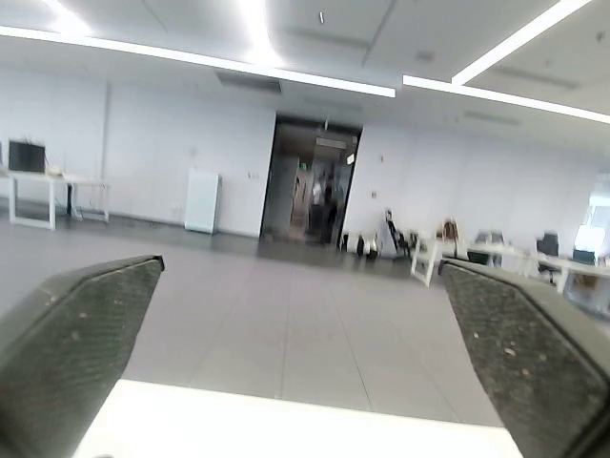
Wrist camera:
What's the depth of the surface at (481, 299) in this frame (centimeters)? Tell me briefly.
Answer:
The z-distance from the camera to the surface at (481, 299) is 7.5 centimeters.
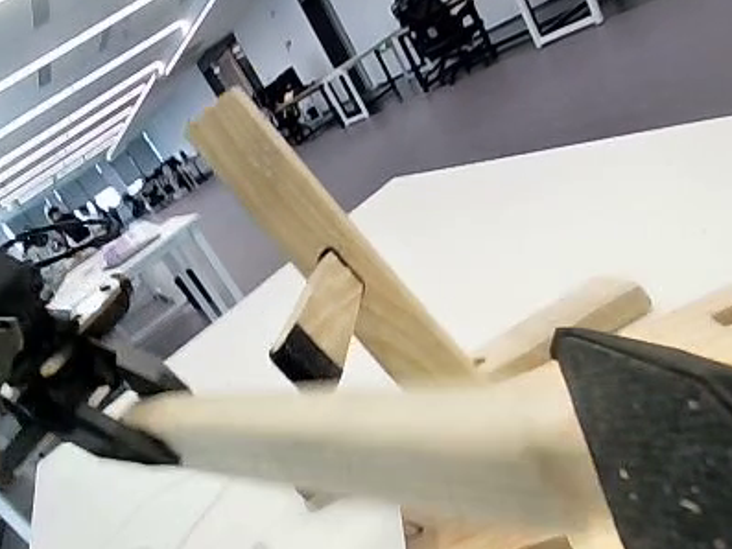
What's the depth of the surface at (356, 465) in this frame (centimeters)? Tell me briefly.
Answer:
The z-distance from the camera to the surface at (356, 465) is 15.3 centimeters.
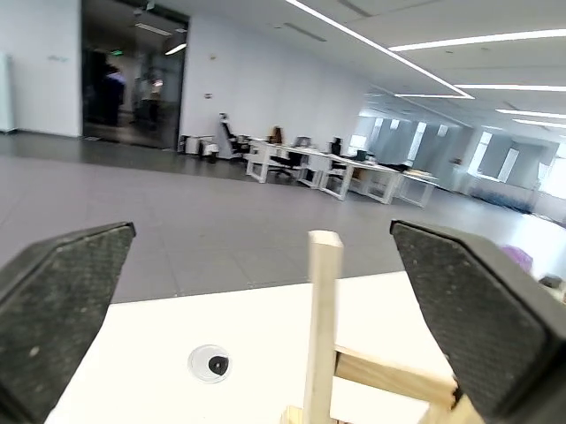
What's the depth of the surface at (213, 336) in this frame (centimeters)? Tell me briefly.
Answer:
The z-distance from the camera to the surface at (213, 336) is 40.1 centimeters.
